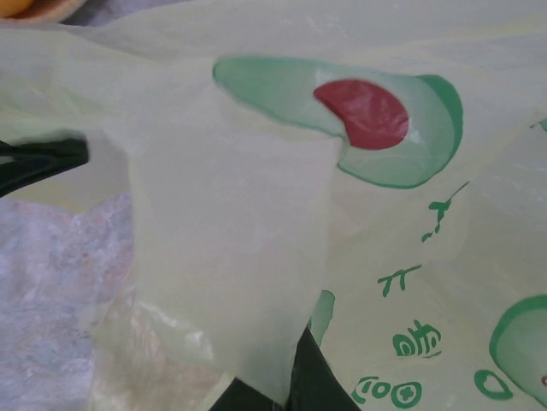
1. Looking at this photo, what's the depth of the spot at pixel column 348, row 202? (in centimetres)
24.1 centimetres.
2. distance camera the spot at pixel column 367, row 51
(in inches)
10.8 inches.
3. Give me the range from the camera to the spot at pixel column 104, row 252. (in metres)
0.267 metres.
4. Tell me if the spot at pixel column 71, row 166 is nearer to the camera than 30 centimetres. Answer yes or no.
Yes.
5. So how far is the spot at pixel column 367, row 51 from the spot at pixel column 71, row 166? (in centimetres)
23.7 centimetres.
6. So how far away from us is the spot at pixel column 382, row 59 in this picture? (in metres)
0.270 metres.
